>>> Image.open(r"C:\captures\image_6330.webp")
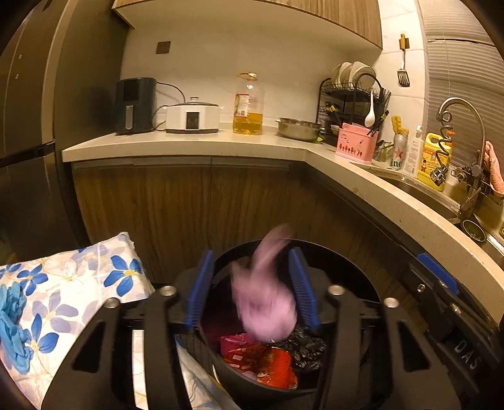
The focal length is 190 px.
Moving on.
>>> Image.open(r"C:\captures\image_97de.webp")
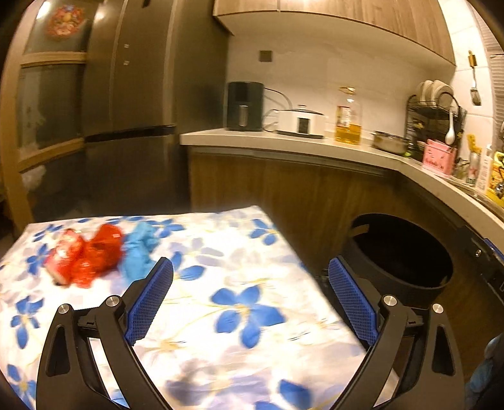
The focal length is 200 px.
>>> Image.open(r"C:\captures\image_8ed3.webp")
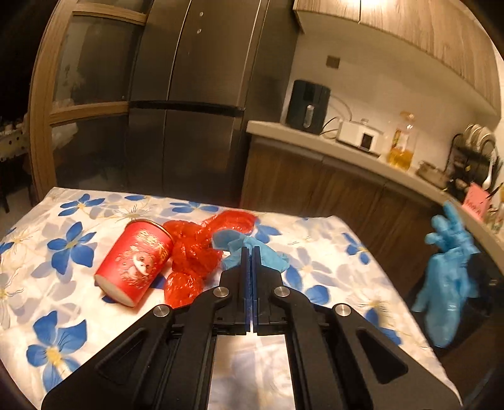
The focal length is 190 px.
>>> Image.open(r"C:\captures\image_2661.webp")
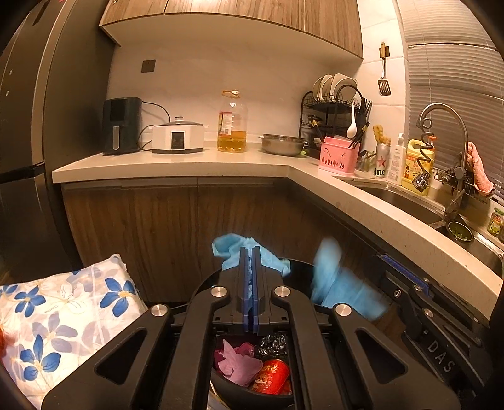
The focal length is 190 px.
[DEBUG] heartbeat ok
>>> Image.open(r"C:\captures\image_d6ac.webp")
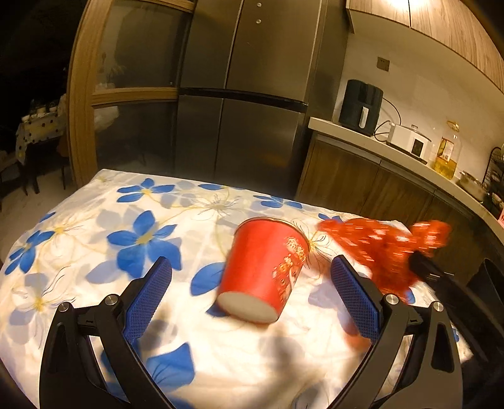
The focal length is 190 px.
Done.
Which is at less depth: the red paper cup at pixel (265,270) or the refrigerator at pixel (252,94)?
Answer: the red paper cup
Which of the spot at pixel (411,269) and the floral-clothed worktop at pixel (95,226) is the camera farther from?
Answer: the floral-clothed worktop at pixel (95,226)
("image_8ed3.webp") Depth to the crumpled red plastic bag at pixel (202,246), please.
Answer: 19.5 centimetres
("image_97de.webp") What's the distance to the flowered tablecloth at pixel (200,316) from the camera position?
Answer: 20.9 centimetres
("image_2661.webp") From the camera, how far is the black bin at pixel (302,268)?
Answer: 30.1 centimetres
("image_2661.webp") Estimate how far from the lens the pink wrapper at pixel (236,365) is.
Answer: 26.4 centimetres
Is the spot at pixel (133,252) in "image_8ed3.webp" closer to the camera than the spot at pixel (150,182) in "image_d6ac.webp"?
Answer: yes
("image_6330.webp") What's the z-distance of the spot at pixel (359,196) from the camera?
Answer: 40.2 centimetres
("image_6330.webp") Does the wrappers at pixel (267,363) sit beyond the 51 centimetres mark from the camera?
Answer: no
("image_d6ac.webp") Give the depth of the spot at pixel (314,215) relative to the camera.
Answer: 33.1 centimetres
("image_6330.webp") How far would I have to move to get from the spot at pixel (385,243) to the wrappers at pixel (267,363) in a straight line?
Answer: 33.3 centimetres
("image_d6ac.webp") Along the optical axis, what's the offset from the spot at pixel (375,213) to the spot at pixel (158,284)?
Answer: -62.8 centimetres
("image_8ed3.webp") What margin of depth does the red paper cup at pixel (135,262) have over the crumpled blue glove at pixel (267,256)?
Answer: 2.4 centimetres
